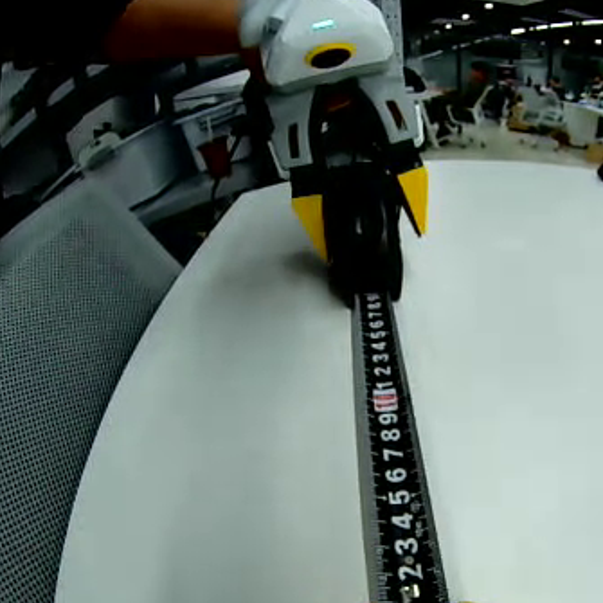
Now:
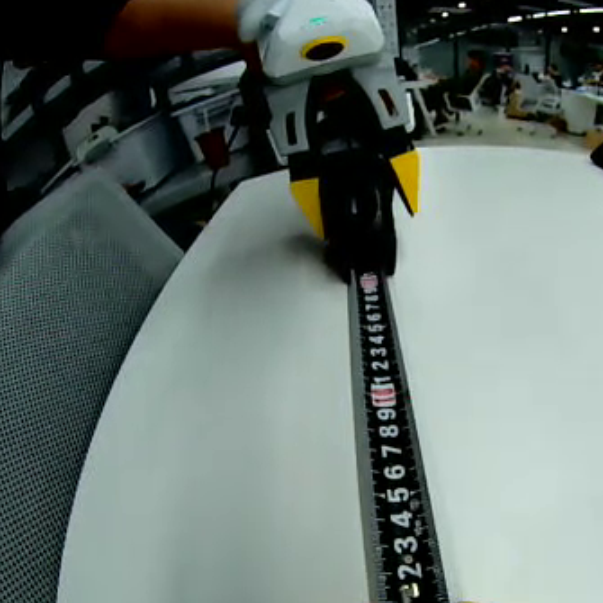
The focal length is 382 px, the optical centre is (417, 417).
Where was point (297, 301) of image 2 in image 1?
[299, 319]
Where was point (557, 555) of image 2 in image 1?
[569, 591]
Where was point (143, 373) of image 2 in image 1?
[139, 390]
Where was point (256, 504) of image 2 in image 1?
[256, 536]
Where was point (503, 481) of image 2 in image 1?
[514, 515]
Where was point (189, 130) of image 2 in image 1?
[192, 139]
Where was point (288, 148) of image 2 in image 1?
[291, 161]
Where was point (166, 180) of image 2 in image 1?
[167, 190]
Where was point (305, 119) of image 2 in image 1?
[308, 131]
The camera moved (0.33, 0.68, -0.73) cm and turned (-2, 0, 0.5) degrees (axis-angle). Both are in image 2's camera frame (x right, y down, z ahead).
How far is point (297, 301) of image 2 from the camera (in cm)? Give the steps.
Match in image 1: (299, 319)
Lens distortion: too large to triangulate
Depth: about 24.1 cm
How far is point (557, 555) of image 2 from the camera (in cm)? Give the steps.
Match in image 1: (569, 591)
Lens distortion: too large to triangulate
Depth: about 13.3 cm
